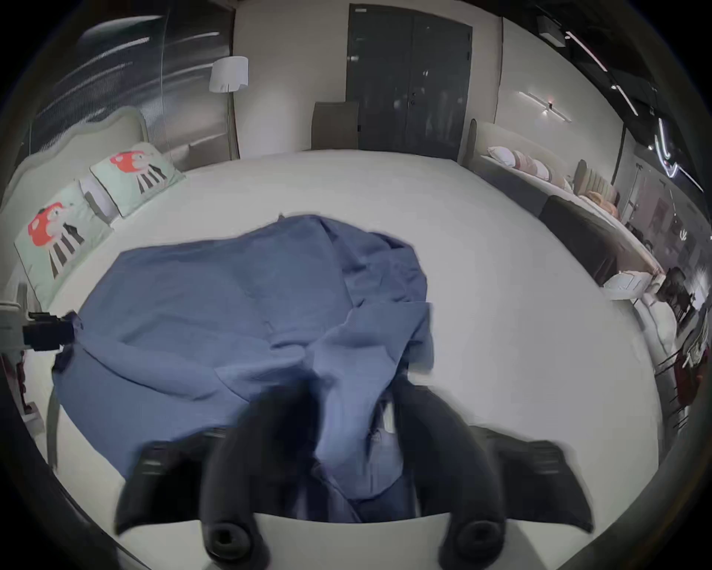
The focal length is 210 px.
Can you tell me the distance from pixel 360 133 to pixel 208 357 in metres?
1.814

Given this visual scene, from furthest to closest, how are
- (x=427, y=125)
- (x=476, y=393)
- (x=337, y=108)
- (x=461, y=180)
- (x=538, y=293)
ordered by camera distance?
(x=427, y=125)
(x=337, y=108)
(x=461, y=180)
(x=538, y=293)
(x=476, y=393)

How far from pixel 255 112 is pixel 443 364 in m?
2.882

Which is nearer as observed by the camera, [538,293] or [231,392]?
[231,392]

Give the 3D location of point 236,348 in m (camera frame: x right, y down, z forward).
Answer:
(-0.090, 0.047, 0.138)

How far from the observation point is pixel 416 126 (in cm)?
199.8

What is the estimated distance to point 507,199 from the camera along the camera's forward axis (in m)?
0.549

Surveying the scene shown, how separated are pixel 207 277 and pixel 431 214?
0.377 metres

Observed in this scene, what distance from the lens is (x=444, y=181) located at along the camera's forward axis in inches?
22.95

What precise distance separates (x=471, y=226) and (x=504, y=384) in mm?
300

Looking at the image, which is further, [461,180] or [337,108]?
[337,108]

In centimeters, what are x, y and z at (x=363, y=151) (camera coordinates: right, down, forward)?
(3.6, -66.6, 91.4)

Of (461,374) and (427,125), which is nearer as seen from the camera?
(461,374)

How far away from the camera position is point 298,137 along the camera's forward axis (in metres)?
2.002

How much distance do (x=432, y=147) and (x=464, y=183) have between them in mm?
2190

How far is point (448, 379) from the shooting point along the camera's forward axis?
0.152 meters

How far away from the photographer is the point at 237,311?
16.2 centimetres

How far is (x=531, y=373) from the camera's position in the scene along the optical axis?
148mm

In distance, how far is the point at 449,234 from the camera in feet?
1.054

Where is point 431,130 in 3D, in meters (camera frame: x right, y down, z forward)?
(0.920, -1.904, 2.012)

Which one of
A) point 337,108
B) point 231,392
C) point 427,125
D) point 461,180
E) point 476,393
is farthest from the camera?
point 427,125

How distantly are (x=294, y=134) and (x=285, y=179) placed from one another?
2121 millimetres

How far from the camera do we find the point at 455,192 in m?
0.512
